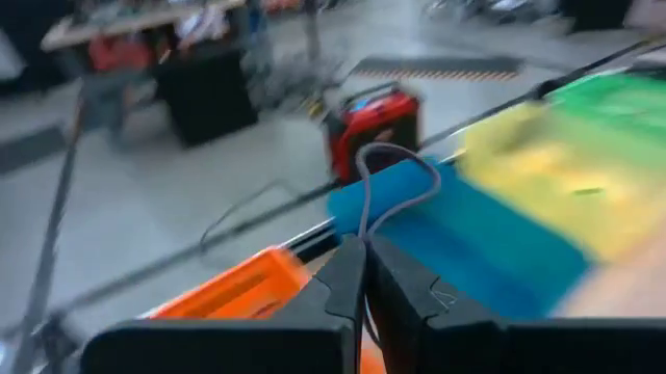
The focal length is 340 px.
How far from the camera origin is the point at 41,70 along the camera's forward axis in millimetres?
3346

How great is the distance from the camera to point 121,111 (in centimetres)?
263.8

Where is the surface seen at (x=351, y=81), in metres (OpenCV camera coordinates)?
(0.137, -0.977, 3.028)

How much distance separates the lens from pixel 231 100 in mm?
2410

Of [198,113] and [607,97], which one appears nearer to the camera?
[607,97]

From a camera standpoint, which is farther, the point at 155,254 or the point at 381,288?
the point at 155,254

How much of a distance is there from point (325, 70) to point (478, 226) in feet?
10.343

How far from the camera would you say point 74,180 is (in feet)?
7.458

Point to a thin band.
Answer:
(390, 187)

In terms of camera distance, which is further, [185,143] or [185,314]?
[185,143]

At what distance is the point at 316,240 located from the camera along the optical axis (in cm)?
34.8

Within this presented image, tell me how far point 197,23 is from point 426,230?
262.2 cm

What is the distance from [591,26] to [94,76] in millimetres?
4163

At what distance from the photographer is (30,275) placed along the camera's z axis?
1589mm

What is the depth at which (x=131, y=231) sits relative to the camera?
1.756 m

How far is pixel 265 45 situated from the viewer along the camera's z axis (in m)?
3.100

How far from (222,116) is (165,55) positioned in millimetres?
543

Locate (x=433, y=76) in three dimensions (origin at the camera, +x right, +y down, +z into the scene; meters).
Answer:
(0.835, -0.977, 2.882)
